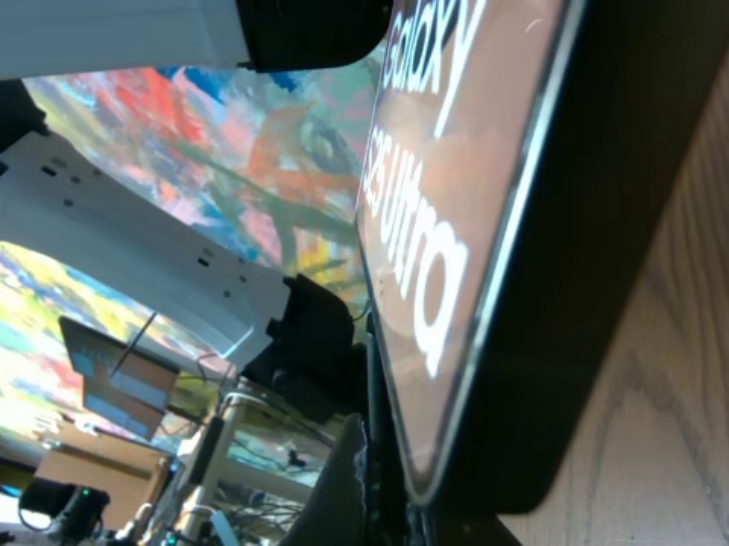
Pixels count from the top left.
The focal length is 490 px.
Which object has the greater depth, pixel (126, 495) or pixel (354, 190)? pixel (126, 495)
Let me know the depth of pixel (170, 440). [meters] about 2.53 meters
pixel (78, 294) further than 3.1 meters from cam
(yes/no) no
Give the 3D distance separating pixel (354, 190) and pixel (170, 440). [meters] about 2.05 meters
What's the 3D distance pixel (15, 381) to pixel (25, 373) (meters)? about 0.20 meters
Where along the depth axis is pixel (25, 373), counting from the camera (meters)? about 2.59 meters
